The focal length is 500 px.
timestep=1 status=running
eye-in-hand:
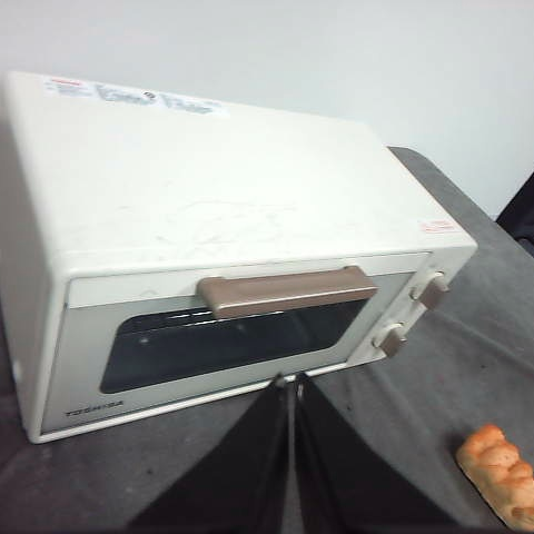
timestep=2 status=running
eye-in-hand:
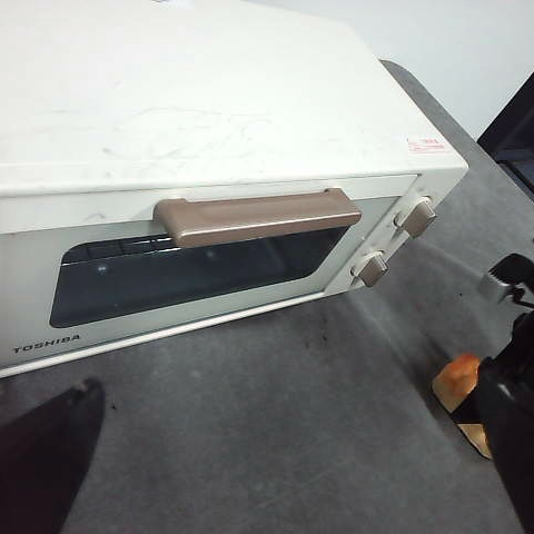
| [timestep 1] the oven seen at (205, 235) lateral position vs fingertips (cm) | left 5.6 |
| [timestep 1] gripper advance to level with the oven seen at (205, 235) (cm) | 20.0 |
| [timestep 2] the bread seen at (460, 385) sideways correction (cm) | right 16.6 |
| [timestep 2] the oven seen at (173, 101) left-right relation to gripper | left |
